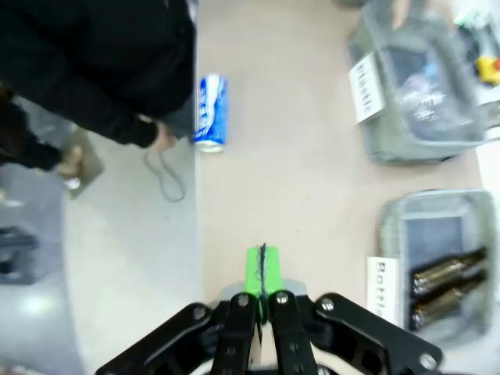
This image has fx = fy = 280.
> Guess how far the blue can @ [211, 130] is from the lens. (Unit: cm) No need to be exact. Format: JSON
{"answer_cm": 46}
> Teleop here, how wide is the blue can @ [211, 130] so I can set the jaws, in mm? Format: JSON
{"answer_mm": 49}
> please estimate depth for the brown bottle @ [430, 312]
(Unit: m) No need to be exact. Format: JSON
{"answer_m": 0.39}
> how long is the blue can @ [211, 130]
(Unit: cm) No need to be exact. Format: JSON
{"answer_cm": 14}
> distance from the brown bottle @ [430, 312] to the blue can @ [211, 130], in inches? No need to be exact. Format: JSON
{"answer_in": 19}
